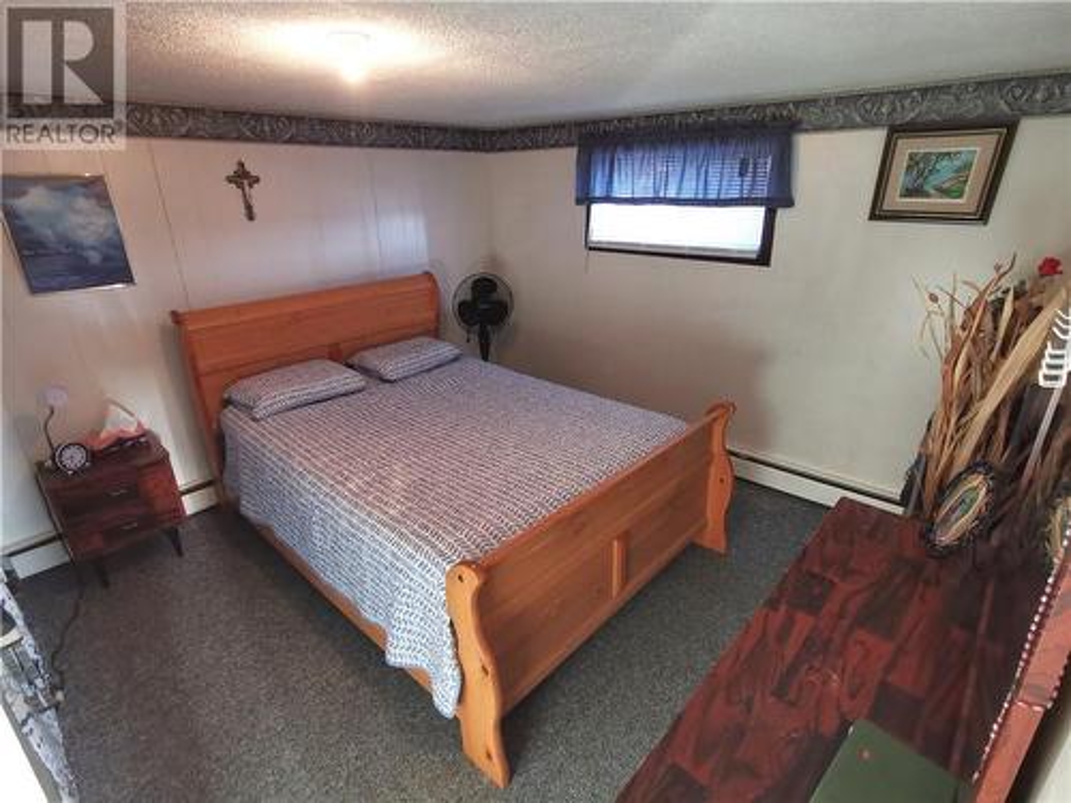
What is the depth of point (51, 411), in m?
2.321
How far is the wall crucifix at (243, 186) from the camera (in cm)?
280.7
